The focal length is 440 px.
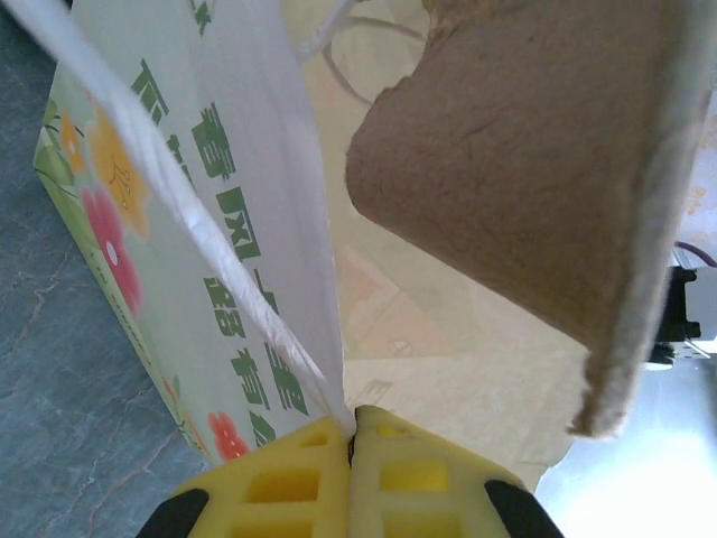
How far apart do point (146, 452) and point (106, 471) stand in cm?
2.4

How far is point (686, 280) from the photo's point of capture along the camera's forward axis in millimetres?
369

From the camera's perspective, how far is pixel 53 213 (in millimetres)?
291

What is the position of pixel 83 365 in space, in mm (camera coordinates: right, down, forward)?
(-175, 62, 284)

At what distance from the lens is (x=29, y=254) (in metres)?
0.281

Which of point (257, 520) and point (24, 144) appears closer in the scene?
point (257, 520)

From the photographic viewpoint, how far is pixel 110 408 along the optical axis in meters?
0.286

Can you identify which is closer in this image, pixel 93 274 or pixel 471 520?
pixel 471 520

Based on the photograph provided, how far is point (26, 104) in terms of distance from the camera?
0.969ft

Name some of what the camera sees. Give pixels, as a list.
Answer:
- flowered white bag (225, 258)

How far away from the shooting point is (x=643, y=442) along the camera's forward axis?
0.546 meters

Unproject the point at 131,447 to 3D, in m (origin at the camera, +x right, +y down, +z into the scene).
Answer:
(-0.146, 0.117, 0.288)

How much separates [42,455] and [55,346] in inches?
2.56

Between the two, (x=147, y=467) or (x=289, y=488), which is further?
(x=147, y=467)

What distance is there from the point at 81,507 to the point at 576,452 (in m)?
0.472

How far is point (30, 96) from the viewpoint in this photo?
29.7cm

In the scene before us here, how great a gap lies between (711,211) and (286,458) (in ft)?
2.479

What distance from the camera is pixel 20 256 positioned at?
10.96 inches
